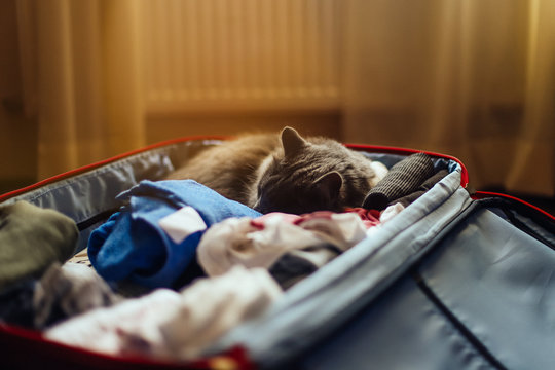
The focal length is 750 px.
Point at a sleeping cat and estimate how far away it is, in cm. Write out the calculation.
Location: (285, 173)
Opposite edges: (172, 173), (381, 177)
Size in pixels = sqrt((381 - 172)**2 + (177 - 173)**2) = 209 px
Real size ~ 33.0 cm
Depth = focal length * real size / size in pixels = 750 * 33.0 / 209 = 118.4 cm
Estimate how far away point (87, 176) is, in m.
1.188
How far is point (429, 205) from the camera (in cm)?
96.0
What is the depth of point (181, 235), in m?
0.895
